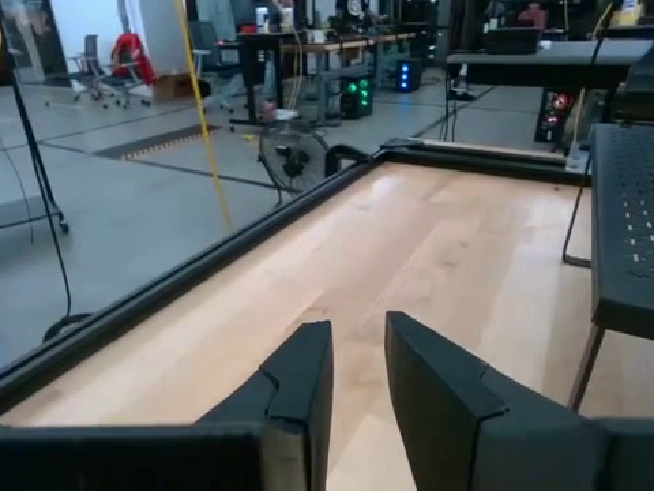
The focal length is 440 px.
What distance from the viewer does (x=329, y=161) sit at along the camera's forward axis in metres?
0.750

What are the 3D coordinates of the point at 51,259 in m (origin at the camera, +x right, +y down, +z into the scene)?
(-1.441, 0.074, 2.234)

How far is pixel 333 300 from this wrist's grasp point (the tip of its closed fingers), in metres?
0.299

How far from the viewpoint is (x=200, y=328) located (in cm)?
37.3

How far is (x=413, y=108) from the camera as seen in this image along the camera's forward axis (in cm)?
521.7

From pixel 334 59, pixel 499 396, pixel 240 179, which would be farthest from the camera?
pixel 334 59

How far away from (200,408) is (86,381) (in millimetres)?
96

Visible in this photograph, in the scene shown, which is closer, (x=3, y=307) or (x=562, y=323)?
(x=562, y=323)

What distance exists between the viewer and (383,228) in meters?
0.545

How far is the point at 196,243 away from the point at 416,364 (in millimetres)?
2412

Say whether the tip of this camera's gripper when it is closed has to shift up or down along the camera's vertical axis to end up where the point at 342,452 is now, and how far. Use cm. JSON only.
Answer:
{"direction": "down", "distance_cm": 10.4}

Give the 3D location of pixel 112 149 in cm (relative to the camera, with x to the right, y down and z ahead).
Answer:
(-203.8, -91.2, 410.2)

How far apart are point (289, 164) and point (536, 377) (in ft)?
7.672

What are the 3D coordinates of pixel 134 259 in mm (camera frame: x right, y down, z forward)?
(-987, 73, 2216)

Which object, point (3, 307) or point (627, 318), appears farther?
point (3, 307)

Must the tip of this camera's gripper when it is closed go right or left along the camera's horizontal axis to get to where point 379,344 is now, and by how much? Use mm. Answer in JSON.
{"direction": "right", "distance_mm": 35}

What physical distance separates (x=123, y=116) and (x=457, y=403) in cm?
598.8

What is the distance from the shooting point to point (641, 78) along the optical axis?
57.6 centimetres

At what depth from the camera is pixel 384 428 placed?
0.279 m

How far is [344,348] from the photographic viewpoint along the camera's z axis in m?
0.348

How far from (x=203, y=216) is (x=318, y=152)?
81.8cm

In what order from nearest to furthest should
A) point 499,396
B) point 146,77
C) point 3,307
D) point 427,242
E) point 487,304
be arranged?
1. point 499,396
2. point 487,304
3. point 427,242
4. point 3,307
5. point 146,77

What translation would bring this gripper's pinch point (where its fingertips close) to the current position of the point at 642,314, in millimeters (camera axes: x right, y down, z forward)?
(106, 4, 49)

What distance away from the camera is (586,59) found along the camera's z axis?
0.903 meters

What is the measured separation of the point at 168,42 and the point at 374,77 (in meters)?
2.697

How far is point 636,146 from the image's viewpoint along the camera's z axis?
0.345 m

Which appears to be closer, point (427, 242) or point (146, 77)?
point (427, 242)
